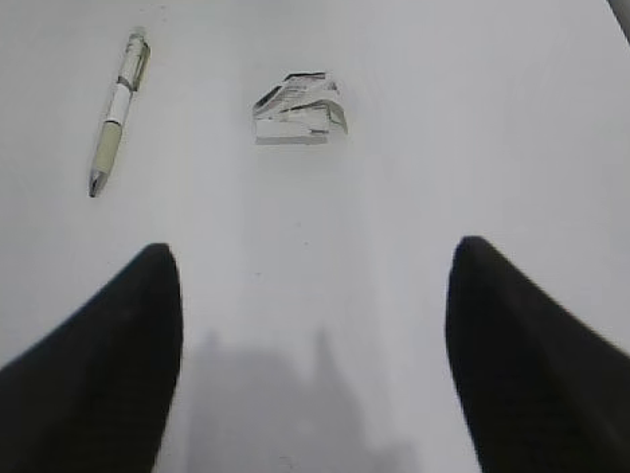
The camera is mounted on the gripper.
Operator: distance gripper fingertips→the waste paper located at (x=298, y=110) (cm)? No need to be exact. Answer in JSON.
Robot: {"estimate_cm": 31}
